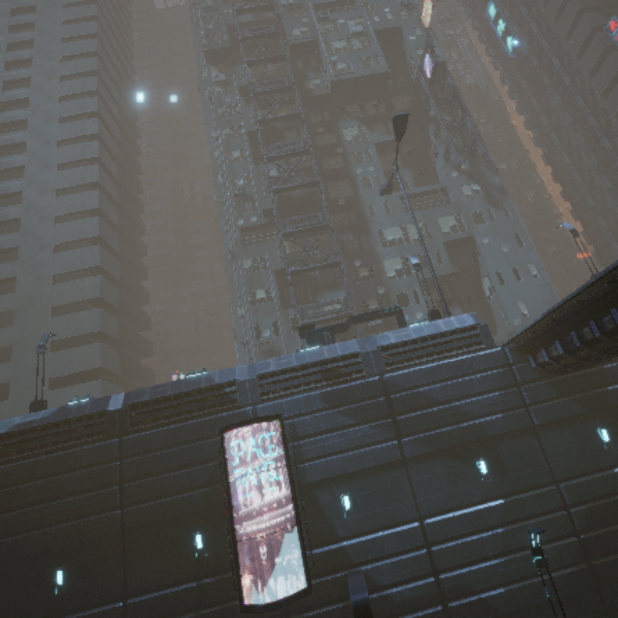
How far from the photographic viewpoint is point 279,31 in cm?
4420

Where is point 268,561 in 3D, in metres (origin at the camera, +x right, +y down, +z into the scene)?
(-1.54, 9.95, 19.26)

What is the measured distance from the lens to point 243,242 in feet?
133

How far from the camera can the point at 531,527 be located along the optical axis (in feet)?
61.8

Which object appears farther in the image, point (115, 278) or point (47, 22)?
point (47, 22)

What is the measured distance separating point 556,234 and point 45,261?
67.1 meters

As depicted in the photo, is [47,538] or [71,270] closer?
[47,538]

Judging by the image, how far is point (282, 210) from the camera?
129 ft

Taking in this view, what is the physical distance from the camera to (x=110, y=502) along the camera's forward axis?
20.0m

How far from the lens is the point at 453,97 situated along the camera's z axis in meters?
41.8

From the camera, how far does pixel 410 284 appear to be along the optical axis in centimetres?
3741

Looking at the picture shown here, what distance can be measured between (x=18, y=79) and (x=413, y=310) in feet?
159

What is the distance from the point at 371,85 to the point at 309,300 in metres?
23.1

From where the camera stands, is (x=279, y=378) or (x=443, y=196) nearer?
(x=279, y=378)

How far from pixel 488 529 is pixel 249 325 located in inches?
893

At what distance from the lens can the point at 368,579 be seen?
61.2ft

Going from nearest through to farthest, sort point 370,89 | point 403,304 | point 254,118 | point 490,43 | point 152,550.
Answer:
1. point 152,550
2. point 403,304
3. point 254,118
4. point 370,89
5. point 490,43

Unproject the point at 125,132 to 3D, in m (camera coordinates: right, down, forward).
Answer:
(-22.31, -21.75, 53.14)

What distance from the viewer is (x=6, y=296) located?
1530 inches

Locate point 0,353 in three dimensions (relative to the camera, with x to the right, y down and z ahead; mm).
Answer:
(-24642, 3273, 37569)

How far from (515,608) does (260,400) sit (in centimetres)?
1282

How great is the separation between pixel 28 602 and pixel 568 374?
24481 mm

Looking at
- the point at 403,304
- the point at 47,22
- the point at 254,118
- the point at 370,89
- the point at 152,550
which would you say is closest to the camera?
the point at 152,550
